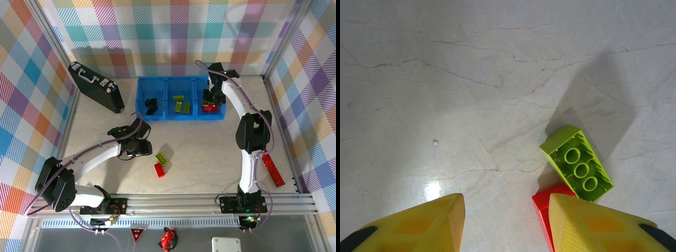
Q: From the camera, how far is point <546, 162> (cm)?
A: Approximately 17.9 centimeters.
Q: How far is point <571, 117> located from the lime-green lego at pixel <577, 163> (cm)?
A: 3.9 centimeters
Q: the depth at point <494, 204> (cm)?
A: Approximately 17.8 centimeters.
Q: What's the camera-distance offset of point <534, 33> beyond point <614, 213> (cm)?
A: 8.3 centimeters behind.
